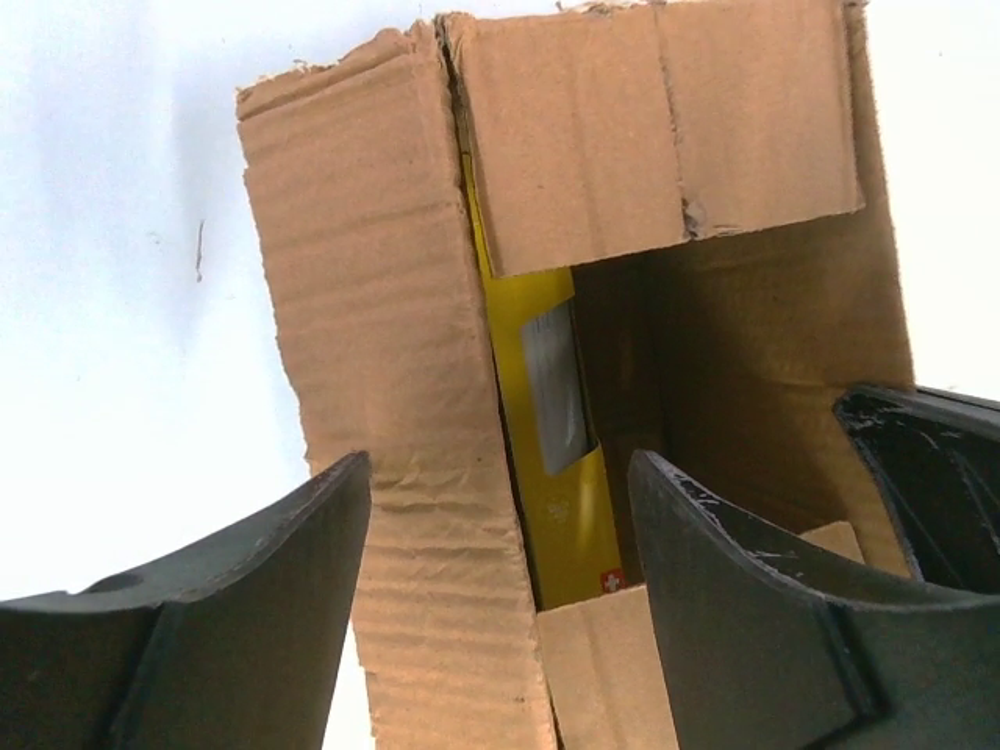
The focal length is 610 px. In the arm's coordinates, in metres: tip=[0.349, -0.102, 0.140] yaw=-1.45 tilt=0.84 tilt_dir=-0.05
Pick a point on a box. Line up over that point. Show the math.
Box: at (678, 152)
Spot straight below the gripper: (491, 458)
Error right in the picture ~ 0.043 m
Error up in the picture ~ 0.073 m
Picture right, in the arm's axes = (cos(yaw), sin(yaw)) = (cos(-1.45), sin(-1.45)) = (0.121, -0.993)
Picture up, in the arm's axes = (-sin(yaw), cos(yaw)) = (0.993, 0.121)
Move = error right * picture right + error up * picture up = 0.043 * (0.121, -0.993) + 0.073 * (0.993, 0.121) = (0.078, -0.034) m
Target = tip + move = (0.349, -0.102) + (0.078, -0.034) = (0.427, -0.136) m
Distance to move = sqrt(0.078**2 + (-0.034)**2) = 0.085 m
Lined up already (within 0.02 m)? 0.085 >= 0.02, so no
